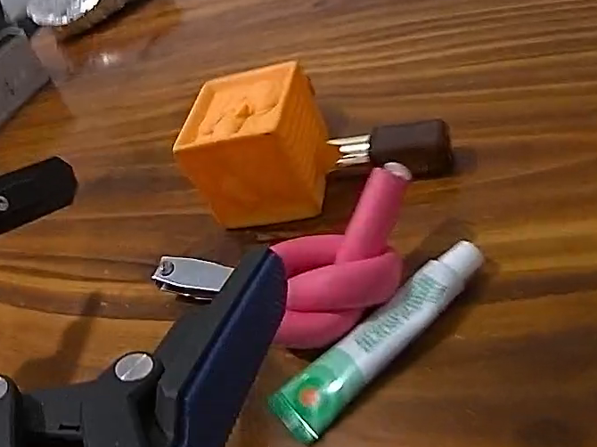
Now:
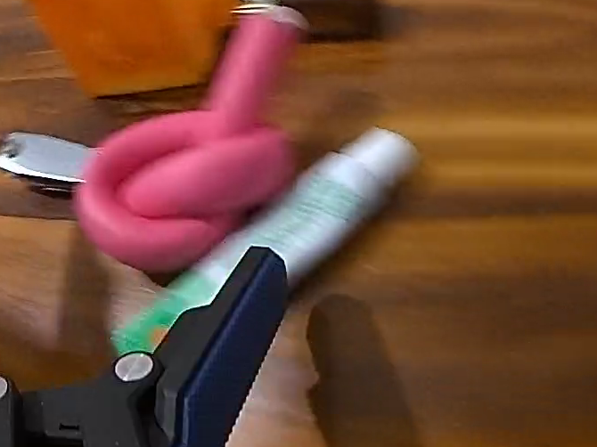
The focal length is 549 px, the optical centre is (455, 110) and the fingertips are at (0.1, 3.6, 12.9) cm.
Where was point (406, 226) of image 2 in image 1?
[481, 306]
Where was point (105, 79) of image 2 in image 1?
[238, 215]
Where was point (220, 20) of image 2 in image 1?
[328, 167]
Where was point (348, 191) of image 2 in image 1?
[437, 283]
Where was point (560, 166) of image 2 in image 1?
[591, 254]
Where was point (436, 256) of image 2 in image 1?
[504, 325]
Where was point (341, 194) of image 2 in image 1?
[432, 286]
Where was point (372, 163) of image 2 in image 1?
[453, 263]
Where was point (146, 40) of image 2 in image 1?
[274, 185]
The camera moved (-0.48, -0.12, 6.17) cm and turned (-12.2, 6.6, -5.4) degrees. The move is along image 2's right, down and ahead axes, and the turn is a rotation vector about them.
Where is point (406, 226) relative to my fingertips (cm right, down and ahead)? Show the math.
Same point in image 1: (481, 306)
Lens distortion: too large to triangulate
Depth ≈ 14.4 cm
Right of the camera = (x − centre x) × depth / focal length = (406 − 455) × 14.4 / 549 = -1.3 cm
Down from the camera = (y − centre y) × depth / focal length = (226 − 110) × 14.4 / 549 = 3.0 cm
Offset = (right, down, depth) − fingertips = (-1.3, 3.0, 14.4) − (0.1, 3.6, 12.9) = (-1.4, -0.6, 1.5) cm
Between the fingers? no
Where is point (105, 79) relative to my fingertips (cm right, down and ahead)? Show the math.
Same point in image 1: (238, 215)
Lens distortion: too large to triangulate
Depth ≈ 17.1 cm
Right of the camera ≈ -12.8 cm
Down from the camera ≈ -1.1 cm
Offset = (right, down, depth) − fingertips = (-12.8, -1.1, 17.1) − (0.1, 3.6, 12.9) = (-12.9, -4.7, 4.2) cm
Between the fingers? no
